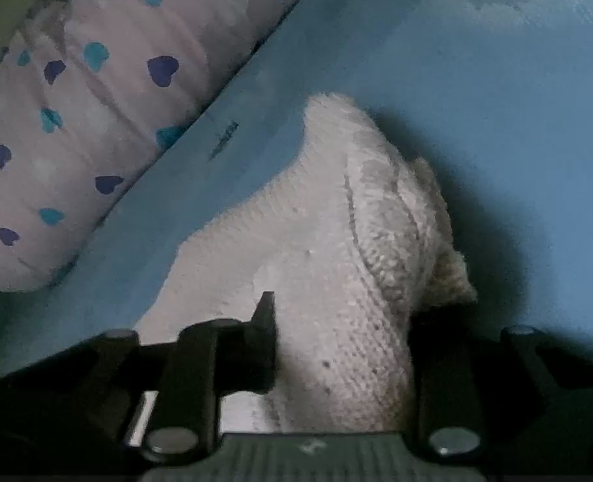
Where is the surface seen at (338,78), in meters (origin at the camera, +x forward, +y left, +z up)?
(0.329, -0.030, 0.116)

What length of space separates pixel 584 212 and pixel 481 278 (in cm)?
3.9

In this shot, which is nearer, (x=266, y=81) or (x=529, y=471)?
(x=529, y=471)

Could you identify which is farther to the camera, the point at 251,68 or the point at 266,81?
the point at 251,68

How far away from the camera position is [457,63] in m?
0.216

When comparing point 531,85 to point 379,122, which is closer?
point 531,85

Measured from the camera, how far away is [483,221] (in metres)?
0.154

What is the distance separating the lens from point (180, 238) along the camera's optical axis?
41.4 centimetres

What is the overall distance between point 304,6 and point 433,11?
32.9 cm

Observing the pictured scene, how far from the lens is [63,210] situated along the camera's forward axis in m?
0.691

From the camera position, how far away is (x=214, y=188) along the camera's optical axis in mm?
420

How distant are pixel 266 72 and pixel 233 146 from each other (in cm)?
11.5

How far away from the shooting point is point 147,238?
0.505 meters

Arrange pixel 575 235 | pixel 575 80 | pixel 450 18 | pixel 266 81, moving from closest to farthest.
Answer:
1. pixel 575 235
2. pixel 575 80
3. pixel 450 18
4. pixel 266 81

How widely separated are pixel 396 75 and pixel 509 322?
0.180m

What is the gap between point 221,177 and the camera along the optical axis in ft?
1.388

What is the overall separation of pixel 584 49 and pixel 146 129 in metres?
0.577

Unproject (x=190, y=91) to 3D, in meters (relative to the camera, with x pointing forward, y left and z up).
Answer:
(0.605, 0.141, 0.195)

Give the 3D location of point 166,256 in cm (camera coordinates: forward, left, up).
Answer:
(41.4, 11.4, -1.5)

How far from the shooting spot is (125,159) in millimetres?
651

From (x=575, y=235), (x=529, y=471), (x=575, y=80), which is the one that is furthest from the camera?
(x=575, y=80)

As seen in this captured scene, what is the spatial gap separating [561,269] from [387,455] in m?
0.091

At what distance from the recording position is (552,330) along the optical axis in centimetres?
11.4
